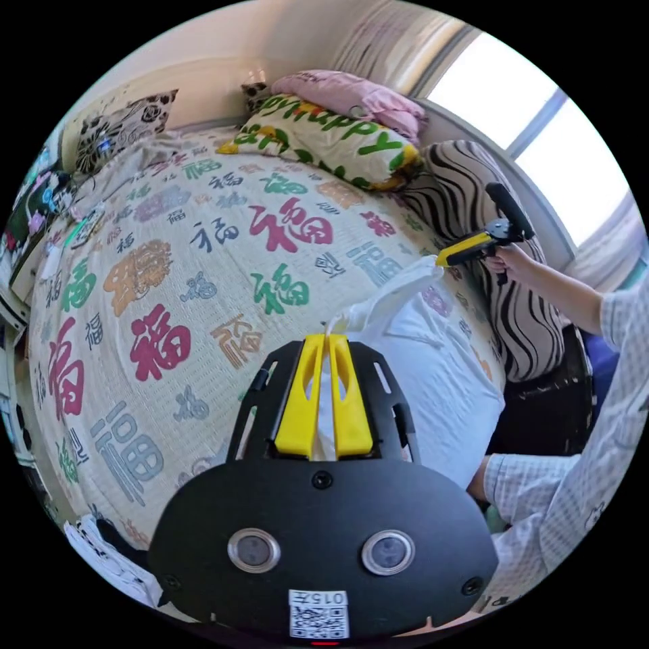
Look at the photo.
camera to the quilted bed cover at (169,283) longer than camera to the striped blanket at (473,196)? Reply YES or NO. NO
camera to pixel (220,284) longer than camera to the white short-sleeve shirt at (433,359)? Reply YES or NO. NO
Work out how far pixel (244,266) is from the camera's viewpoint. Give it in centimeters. 33.0 centimeters from the camera.
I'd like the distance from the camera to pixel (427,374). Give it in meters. Maybe 0.374 meters.
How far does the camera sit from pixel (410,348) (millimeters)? Close to 383 millimeters.
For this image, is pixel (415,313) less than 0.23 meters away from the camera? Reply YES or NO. NO
